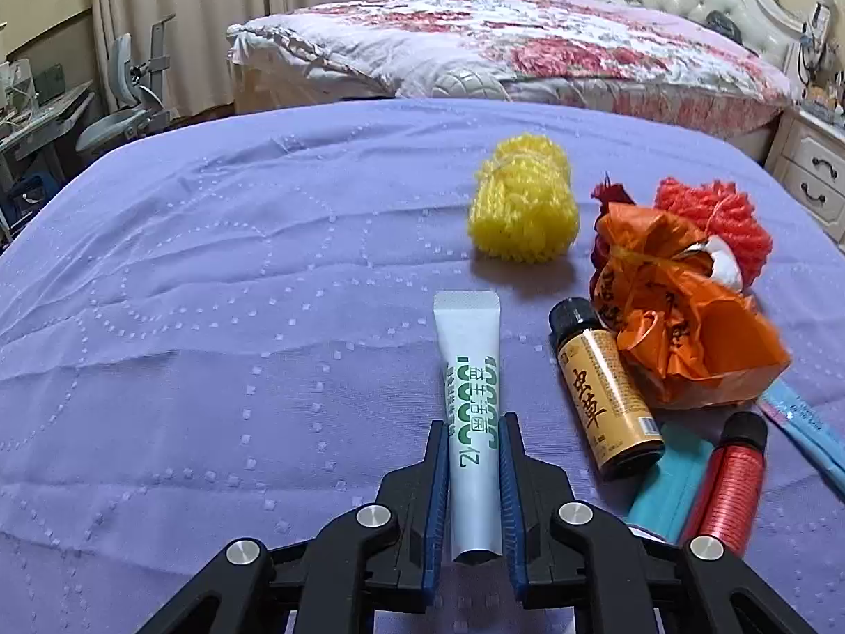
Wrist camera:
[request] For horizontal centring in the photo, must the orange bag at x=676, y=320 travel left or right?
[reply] Left
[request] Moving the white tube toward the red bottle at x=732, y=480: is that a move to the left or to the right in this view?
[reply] Right
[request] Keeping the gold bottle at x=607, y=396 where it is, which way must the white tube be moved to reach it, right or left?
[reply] Right
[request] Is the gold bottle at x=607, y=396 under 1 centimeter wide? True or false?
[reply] False
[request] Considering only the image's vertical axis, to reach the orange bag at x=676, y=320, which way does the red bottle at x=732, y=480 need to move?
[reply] Up
